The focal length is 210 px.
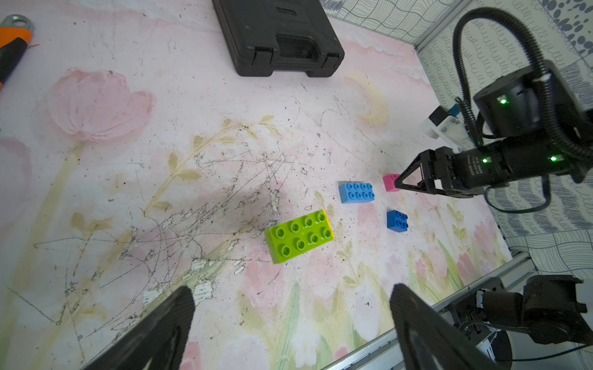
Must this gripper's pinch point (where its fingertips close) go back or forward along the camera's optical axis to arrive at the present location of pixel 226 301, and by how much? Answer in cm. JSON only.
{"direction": "forward", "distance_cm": 16.4}

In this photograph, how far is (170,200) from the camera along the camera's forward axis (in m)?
0.272

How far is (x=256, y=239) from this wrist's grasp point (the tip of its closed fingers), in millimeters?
213

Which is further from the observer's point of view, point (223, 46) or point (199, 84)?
point (223, 46)

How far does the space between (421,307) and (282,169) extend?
11.55 inches

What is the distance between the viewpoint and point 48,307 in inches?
7.83

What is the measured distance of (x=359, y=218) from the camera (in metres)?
0.390

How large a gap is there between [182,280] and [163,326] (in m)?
0.203

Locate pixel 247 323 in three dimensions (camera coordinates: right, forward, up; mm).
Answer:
(-56, 261, -169)

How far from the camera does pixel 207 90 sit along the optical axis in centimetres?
34.7

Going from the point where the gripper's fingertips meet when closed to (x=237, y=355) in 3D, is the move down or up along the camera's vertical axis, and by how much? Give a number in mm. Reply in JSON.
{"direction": "down", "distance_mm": 144}

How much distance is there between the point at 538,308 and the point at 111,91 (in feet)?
2.319

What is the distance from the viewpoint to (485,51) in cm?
64.5

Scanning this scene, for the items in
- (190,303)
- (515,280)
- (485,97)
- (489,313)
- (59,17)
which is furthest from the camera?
(515,280)

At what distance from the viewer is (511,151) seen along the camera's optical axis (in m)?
0.268

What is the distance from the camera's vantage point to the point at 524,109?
0.767ft

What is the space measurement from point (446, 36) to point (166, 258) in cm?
102.2

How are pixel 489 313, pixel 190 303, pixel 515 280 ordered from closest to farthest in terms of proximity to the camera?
1. pixel 190 303
2. pixel 489 313
3. pixel 515 280

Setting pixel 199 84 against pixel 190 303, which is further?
pixel 199 84

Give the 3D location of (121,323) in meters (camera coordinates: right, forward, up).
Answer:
(-0.177, 0.215, -0.140)

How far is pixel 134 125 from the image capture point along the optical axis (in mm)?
285

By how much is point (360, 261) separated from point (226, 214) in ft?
0.779

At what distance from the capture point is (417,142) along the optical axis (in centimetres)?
55.5

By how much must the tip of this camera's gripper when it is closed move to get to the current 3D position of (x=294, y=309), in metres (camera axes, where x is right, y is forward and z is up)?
(0.003, 0.193, -0.117)

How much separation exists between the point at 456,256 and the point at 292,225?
0.466 m

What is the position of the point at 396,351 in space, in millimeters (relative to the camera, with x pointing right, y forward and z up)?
(165, 327, -254)

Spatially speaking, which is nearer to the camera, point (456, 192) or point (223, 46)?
point (456, 192)
